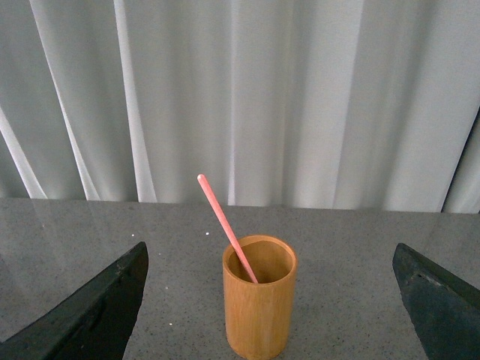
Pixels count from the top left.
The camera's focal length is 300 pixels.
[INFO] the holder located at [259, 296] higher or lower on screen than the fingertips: lower
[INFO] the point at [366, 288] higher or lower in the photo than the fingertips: lower
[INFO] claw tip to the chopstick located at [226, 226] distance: 23.7 centimeters
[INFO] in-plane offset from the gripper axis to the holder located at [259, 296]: right: 1.0 centimeters, down: 17.7 centimeters
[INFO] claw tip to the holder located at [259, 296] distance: 21.7 centimeters
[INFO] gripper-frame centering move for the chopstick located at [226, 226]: left: 2.5 centimeters, down: 13.9 centimeters
